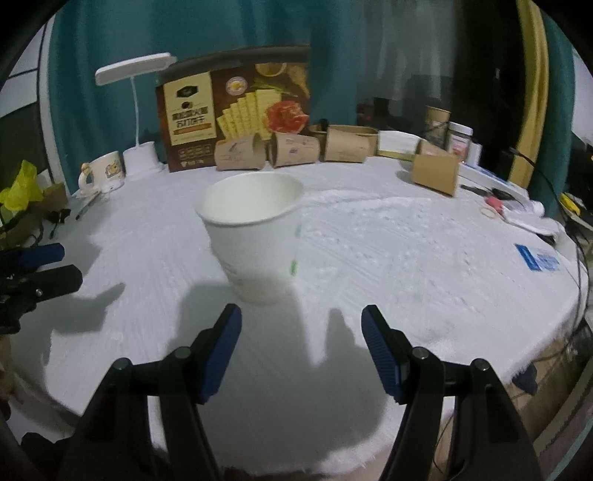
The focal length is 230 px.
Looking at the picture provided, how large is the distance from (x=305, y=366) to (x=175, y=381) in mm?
96

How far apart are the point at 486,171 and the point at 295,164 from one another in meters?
0.458

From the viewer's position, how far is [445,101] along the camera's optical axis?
0.862 m

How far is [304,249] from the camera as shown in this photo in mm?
228

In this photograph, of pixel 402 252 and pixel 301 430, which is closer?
pixel 301 430

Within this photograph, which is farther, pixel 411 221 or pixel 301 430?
pixel 411 221

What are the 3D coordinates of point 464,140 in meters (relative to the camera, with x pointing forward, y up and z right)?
(0.416, 0.271, 0.414)

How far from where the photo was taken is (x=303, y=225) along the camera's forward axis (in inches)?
10.38

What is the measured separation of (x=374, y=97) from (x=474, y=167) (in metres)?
0.696

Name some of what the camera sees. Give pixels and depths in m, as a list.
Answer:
- cup (256, 241): 0.126 m

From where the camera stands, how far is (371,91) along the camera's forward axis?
84.0cm

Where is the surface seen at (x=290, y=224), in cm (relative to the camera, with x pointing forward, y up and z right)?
(13.2, 1.4, -0.6)

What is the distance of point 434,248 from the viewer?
224 millimetres

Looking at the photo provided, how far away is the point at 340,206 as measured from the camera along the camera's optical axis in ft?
0.972

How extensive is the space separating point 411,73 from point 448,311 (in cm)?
145.0

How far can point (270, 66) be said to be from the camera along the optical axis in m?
0.342

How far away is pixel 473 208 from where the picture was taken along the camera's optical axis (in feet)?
0.969

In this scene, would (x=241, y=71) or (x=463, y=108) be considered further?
(x=463, y=108)
